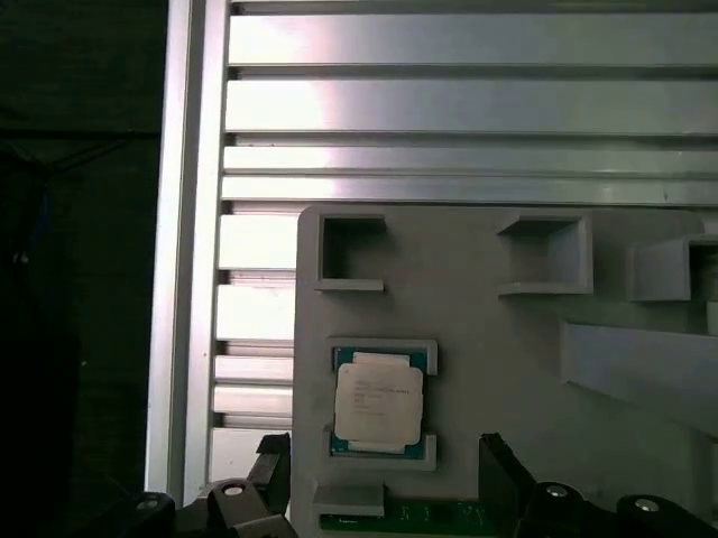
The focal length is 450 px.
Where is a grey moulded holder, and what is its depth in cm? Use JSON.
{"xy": [550, 241], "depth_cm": 23.2}
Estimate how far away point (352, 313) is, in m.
0.240
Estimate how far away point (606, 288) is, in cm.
23.5
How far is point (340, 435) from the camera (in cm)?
22.2
